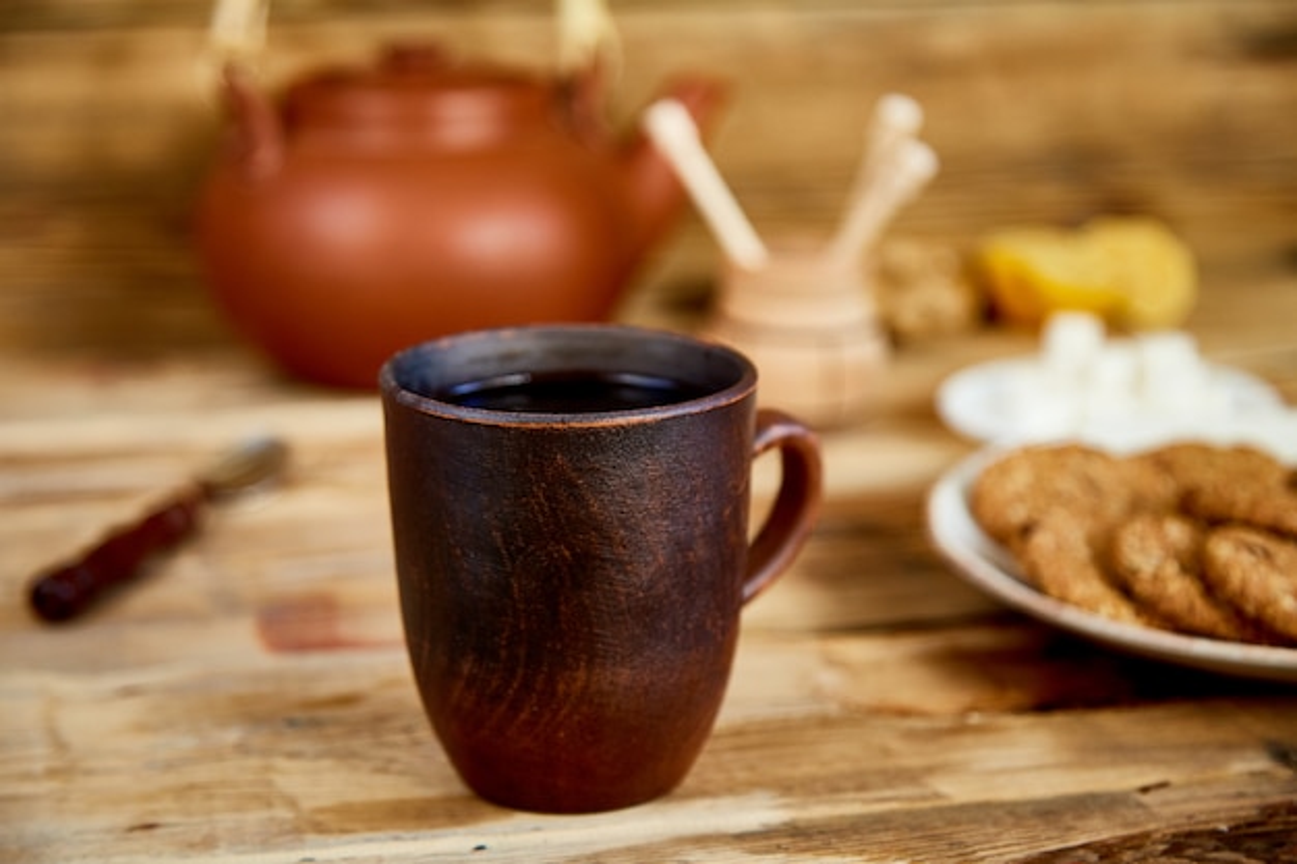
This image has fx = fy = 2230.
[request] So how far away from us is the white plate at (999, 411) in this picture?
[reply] The camera is 773 mm from the white plate at (999, 411).
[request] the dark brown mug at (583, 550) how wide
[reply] Looks like 94 mm.
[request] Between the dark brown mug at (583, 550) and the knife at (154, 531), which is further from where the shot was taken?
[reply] Probably the knife.
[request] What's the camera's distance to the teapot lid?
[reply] 786 mm from the camera.
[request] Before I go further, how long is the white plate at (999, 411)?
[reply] That's around 120 mm.
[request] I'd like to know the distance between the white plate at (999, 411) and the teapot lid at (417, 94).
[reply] Around 232 mm, point to point.
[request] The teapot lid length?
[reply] around 96 mm
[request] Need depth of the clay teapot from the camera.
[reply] I'd say 772 mm.
